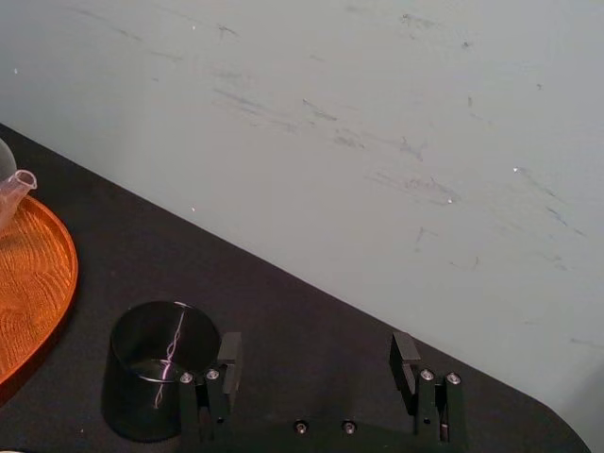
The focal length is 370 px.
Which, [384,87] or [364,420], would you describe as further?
[384,87]

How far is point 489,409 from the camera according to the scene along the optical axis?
0.362 m

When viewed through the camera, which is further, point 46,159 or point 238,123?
point 46,159

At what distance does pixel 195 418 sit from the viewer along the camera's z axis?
13.9 centimetres

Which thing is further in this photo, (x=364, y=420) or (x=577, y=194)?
(x=577, y=194)

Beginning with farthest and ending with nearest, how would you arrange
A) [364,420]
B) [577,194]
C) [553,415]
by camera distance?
1. [553,415]
2. [577,194]
3. [364,420]

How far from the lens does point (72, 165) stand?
48.0 cm

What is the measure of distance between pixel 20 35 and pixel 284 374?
514 millimetres

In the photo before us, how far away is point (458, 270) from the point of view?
0.388m

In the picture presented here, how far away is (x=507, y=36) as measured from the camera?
30.7 cm

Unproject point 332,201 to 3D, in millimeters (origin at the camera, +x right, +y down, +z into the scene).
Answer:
(31, -33, 405)

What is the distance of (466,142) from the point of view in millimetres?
344

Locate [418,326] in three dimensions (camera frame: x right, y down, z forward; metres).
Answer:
(0.131, 0.107, 0.424)

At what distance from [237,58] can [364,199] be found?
0.198 m

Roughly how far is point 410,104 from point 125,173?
0.357m

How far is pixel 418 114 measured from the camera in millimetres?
349

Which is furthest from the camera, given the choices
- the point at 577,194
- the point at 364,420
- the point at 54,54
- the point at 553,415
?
the point at 54,54

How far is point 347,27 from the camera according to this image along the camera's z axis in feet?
1.124

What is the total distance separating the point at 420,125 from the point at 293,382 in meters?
0.259

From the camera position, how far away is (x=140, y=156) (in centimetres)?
46.1

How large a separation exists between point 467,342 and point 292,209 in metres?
0.246

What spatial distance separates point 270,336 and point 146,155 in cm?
27.7

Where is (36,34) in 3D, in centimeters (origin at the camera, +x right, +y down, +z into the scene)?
(-32.6, -24.1, 44.9)
